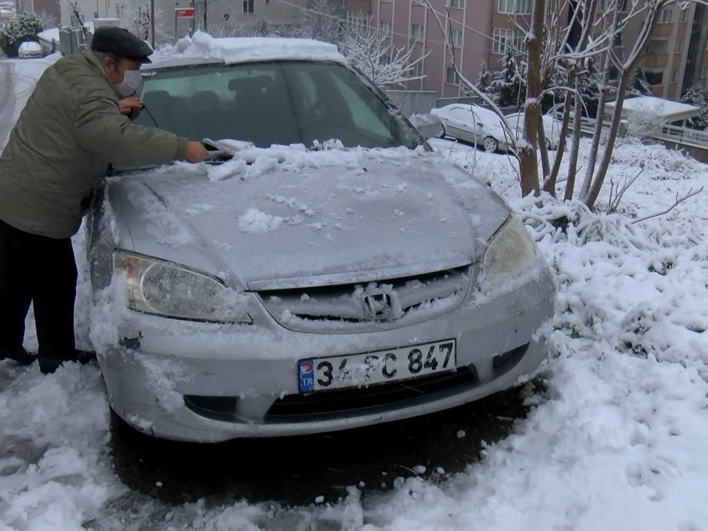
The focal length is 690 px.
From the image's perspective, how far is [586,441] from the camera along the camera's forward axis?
2.64 meters

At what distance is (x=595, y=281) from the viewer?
3964 mm

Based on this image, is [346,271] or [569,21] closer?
[346,271]

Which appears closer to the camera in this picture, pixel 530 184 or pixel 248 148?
pixel 248 148

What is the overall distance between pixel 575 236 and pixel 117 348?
3.39 m

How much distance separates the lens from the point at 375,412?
244 centimetres

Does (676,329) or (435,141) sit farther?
(435,141)

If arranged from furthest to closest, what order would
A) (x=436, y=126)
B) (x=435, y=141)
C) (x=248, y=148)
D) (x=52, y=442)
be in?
(x=435, y=141) → (x=436, y=126) → (x=248, y=148) → (x=52, y=442)

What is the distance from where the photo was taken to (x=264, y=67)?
3853mm

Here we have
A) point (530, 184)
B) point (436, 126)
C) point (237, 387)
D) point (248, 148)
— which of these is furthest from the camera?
point (530, 184)

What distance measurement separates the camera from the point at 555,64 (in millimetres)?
5606

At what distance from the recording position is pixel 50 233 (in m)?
3.09

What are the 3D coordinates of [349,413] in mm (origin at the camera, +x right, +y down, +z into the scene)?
(-17, 522, 2425)

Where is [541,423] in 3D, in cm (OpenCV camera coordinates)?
(75, 64, 280)

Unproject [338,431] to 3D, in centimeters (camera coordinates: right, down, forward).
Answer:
(-7, 69, 283)

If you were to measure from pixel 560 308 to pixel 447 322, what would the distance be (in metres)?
1.53

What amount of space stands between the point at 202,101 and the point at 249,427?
1.96m

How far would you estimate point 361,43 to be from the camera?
35.1 meters

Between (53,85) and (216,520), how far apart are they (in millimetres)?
1946

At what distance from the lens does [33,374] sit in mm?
3349

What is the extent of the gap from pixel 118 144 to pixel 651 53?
151ft

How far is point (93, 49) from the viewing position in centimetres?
304

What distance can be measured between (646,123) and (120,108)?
99.9ft
